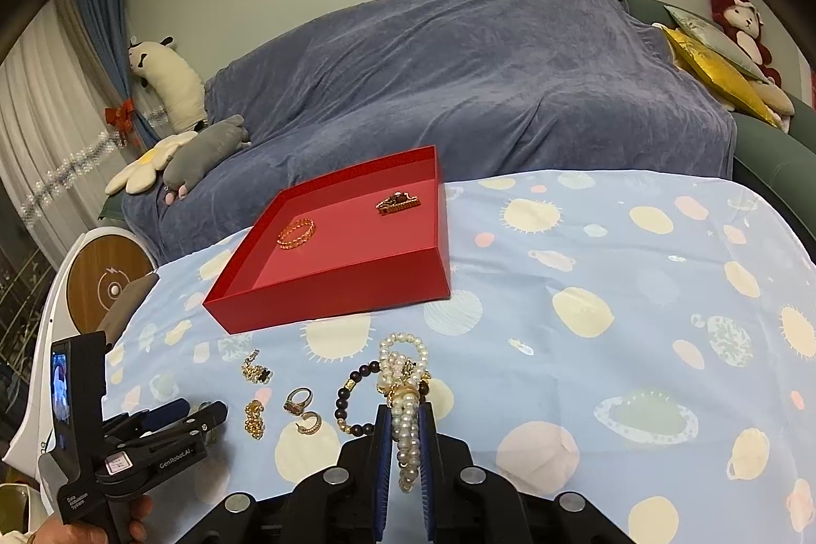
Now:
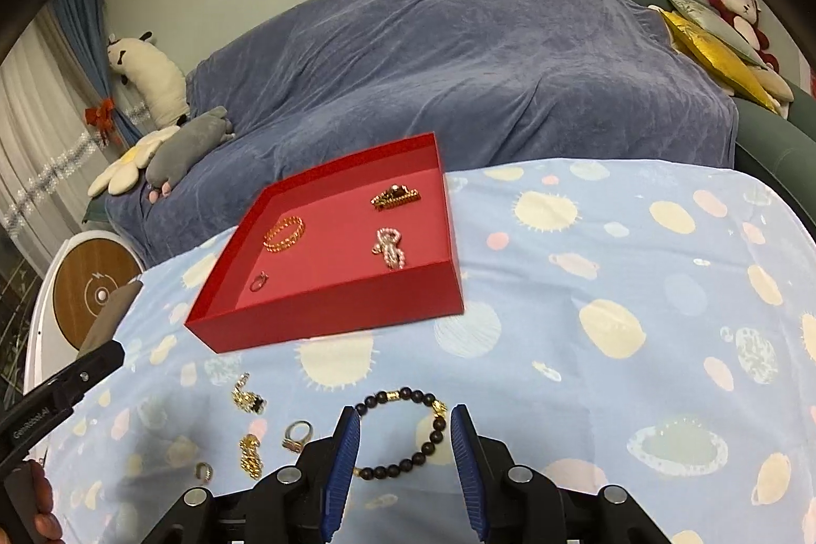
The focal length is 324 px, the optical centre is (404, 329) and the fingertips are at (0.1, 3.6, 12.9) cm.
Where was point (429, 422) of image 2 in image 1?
[415, 387]
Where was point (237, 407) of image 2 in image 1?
[246, 378]
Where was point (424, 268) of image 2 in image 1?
[415, 253]
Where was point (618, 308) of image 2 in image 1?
[589, 295]
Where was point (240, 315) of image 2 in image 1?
[254, 297]
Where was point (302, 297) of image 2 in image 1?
[311, 278]
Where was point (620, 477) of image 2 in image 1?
[586, 443]
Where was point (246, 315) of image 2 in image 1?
[260, 297]
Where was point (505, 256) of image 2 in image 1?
[490, 252]
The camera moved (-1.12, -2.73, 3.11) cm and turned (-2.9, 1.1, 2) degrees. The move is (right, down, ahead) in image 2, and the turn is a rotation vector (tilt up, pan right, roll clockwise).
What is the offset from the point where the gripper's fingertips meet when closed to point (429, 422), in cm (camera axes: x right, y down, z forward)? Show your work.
Match in image 1: (415, 387)
Lens distortion: small
Corrected for the turn = (415, 387) rotated by (2.9, -1.1, -2) degrees = (410, 370)
Disparity in y = 370 - 422 = -52 px
Pixels from centre = 370 - 329 = 41 px
Depth = (focal length * move down - pixels from centre * move ahead) / disparity = (324 * (-2.73) - 41 * 3.11) / (-52) = (-884.52 - 127.51) / (-52) = -1012.03 / (-52) = 19.5 cm
Right of the camera ~ 1.5 cm
Down from the camera ~ 5.8 cm
From the fingertips = (right, down, depth) - fingertips = (1.5, 5.8, 19.5) - (0.1, 3.6, 12.9) = (1.4, 2.2, 6.6) cm
Between the fingers? no
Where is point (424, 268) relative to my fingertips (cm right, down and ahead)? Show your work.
Match in image 1: (415, 253)
Lens distortion: small
Corrected for the turn = (415, 253) rotated by (2.9, -1.1, -2) degrees = (406, 235)
Disparity in y = 235 - 268 = -33 px
Pixels from centre = 235 - 329 = -94 px
Depth = (focal length * move down - pixels from centre * move ahead) / disparity = (324 * (-2.73) - (-94) * 3.11) / (-33) = (-884.52 - (-292.34)) / (-33) = -592.18 / (-33) = 17.9 cm
Right of the camera = (x - centre x) * depth / focal length = (424 - 404) * 17.9 / 324 = 1.1 cm
Down from the camera = (y - centre y) * depth / focal length = (268 - 329) * 17.9 / 324 = -3.4 cm
From the fingertips = (right, down, depth) - fingertips = (1.1, -3.4, 17.9) - (0.1, 3.6, 12.9) = (1.0, -7.0, 5.0) cm
Between the fingers? no
